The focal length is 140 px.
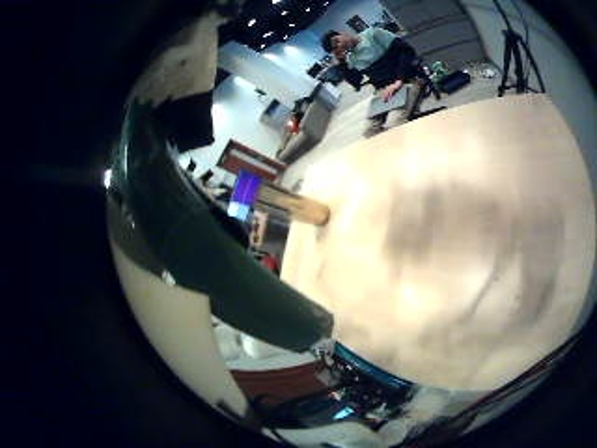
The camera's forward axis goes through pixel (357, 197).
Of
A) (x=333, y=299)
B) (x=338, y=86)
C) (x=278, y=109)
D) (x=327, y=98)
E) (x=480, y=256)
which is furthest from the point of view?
(x=338, y=86)

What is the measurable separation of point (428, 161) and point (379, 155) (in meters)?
0.184

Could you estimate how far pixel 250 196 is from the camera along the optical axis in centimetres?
162.7

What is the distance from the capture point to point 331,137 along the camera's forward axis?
99.35 inches

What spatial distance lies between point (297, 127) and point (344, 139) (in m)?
1.537

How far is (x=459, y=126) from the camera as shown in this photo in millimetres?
313

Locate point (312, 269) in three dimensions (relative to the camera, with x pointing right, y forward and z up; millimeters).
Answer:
(-188, 513, -294)

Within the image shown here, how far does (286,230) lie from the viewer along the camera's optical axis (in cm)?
227.3

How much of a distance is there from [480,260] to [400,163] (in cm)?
33.1

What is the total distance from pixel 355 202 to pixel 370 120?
712 millimetres

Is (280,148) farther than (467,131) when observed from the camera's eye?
Yes

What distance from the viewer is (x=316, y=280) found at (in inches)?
18.77

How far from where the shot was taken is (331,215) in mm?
551

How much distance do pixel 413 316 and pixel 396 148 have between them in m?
0.475

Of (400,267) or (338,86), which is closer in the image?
(400,267)

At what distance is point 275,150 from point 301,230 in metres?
4.080

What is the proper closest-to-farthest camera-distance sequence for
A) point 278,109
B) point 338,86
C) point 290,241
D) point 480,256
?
point 480,256, point 290,241, point 278,109, point 338,86

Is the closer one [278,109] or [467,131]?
[467,131]

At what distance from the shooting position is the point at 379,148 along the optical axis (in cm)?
50.0

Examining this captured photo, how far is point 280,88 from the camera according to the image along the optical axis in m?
2.355

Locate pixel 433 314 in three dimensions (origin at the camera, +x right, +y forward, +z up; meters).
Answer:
(0.155, 0.211, -0.243)

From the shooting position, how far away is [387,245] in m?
0.350

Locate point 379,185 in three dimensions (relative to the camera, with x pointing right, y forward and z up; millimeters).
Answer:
(66, 439, 36)
